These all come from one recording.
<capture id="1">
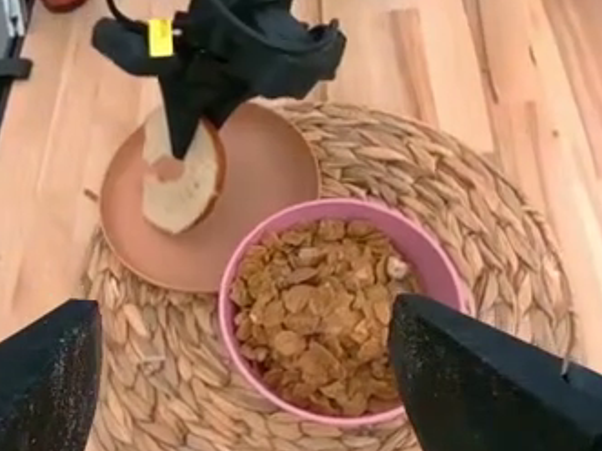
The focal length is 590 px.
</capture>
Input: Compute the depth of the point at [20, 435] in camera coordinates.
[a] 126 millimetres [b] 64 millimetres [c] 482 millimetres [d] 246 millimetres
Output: b
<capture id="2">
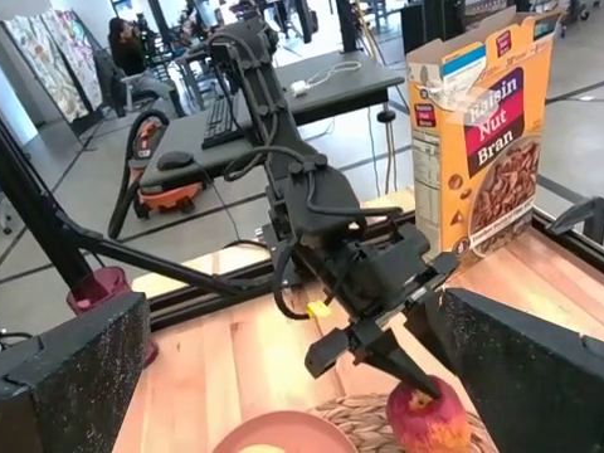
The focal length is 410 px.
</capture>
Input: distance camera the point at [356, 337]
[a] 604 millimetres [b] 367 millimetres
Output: b
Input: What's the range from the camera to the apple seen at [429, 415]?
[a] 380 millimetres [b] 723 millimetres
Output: a
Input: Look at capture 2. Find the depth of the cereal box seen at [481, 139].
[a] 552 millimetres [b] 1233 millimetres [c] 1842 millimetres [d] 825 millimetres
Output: a
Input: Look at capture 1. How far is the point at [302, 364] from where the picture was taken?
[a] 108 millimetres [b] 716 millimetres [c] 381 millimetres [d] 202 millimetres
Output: c
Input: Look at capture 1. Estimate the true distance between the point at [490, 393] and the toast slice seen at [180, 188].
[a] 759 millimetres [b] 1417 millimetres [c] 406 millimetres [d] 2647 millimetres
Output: c
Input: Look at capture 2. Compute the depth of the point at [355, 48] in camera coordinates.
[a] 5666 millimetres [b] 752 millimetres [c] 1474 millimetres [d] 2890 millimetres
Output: c
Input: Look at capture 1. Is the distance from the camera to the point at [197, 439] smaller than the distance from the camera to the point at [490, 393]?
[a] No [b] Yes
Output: a
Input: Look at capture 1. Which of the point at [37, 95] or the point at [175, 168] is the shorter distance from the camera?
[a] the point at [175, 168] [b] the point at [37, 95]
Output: a
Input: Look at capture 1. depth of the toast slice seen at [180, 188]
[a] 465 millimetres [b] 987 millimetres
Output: a
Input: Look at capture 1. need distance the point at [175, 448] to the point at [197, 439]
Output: 17 millimetres.
